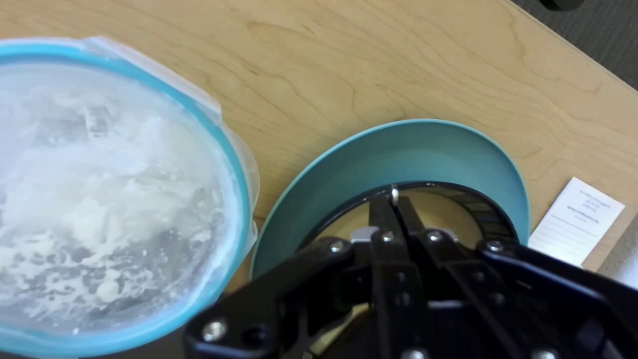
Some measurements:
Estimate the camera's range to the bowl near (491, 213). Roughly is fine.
28 centimetres.
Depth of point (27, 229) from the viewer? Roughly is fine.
18 centimetres.
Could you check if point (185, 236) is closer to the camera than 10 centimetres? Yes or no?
No.
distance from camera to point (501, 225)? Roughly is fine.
28 centimetres.
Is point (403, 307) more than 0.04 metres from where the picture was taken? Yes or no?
Yes.
